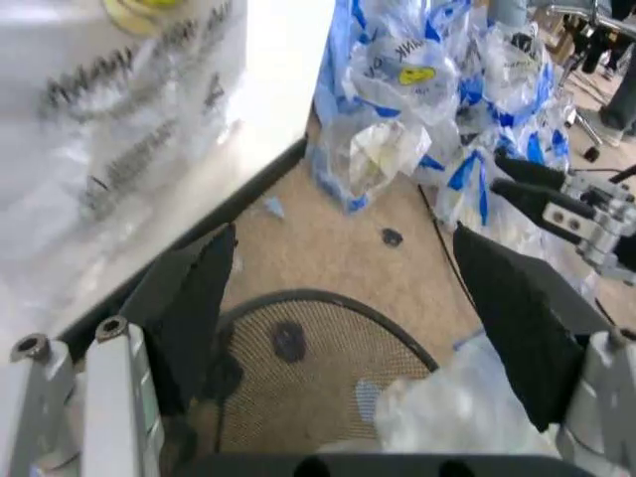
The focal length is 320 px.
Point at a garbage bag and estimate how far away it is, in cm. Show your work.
Position in the image: (363, 149)
Opposite edges: (320, 185), (408, 120)
Size in the image = √((408 − 320)² + (185 − 120)²) = 109 px
Real size ≈ 26.7 cm
Distance = focal length × real size / size in the image = 320 × 26.7 / 109 = 78.4 cm
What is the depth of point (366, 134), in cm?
78.7
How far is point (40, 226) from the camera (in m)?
0.219
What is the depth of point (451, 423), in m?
0.191
